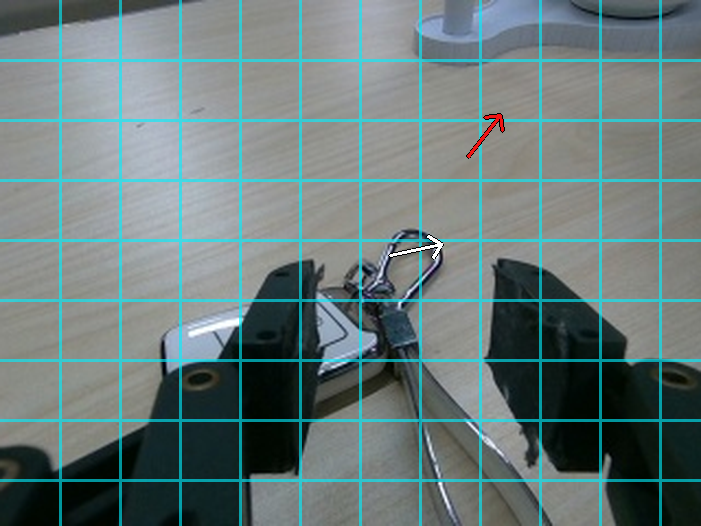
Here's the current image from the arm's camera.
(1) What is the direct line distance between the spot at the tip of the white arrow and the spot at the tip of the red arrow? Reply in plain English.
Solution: Looks like 11.6 centimetres.
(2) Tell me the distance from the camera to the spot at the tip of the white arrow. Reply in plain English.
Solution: Somewhere near 19.7 centimetres.
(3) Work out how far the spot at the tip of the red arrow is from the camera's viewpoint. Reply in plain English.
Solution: Looks like 26.9 centimetres.
